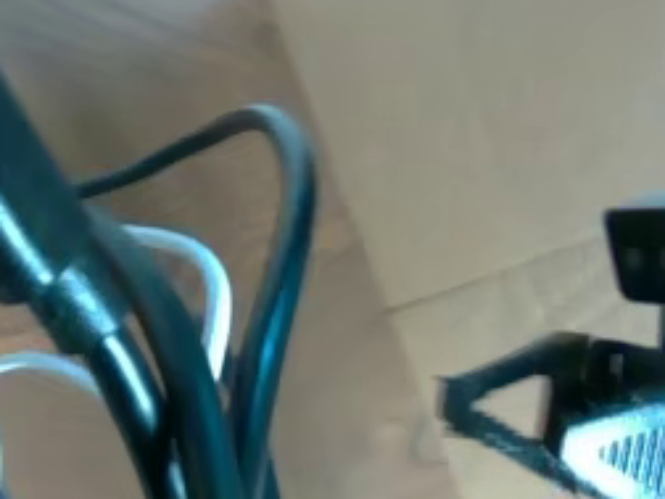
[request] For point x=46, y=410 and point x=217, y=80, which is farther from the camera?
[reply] Point x=217, y=80
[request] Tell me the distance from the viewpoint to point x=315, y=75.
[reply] 0.997 m
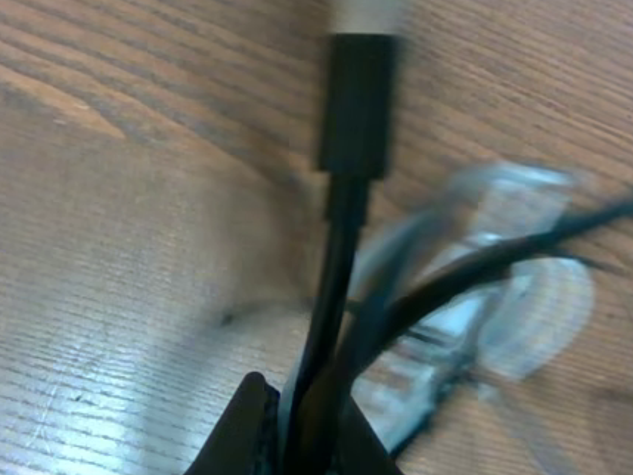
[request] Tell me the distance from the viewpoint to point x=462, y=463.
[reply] 0.263 m
